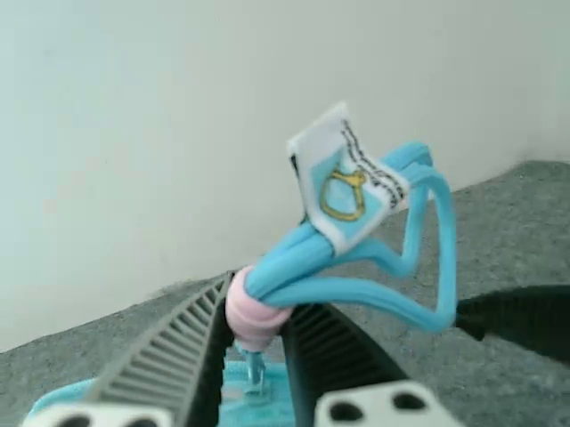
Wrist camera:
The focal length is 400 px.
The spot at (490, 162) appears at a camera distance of 0.644 m.
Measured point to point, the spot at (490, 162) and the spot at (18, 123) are 0.637 m apart.
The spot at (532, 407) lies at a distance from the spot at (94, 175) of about 0.445 m.
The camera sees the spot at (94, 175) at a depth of 0.422 m.
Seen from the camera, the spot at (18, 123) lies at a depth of 0.377 m.
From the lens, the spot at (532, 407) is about 0.304 m away.
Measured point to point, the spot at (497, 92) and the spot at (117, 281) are 0.583 m apart.
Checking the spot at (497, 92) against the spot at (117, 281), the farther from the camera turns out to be the spot at (497, 92).
